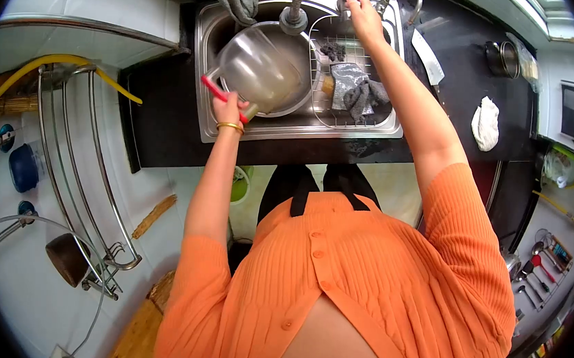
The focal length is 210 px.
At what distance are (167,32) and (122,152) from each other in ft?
1.286

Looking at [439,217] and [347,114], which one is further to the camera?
[347,114]

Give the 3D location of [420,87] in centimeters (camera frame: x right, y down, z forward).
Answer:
(20.5, -13.5, 25.1)

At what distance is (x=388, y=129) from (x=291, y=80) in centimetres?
30.5

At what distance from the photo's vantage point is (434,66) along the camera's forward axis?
0.432 metres

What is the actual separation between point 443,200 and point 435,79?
1.518 ft

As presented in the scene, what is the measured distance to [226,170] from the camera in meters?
0.408

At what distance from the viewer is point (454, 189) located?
0.631ft

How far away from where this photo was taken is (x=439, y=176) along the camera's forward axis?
0.222 meters

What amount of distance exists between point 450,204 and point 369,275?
0.123 meters

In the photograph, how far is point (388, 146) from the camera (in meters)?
0.544

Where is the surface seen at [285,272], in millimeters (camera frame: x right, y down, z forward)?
(-2, 111, 234)

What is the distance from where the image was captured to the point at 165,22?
33.4 cm

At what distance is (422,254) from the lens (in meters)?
0.203

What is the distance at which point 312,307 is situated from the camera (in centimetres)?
18.4

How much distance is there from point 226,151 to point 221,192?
0.083 metres

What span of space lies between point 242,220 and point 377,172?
103.6 centimetres

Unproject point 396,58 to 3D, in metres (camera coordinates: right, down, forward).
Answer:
(0.178, -0.191, 0.264)

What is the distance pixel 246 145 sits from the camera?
696 millimetres
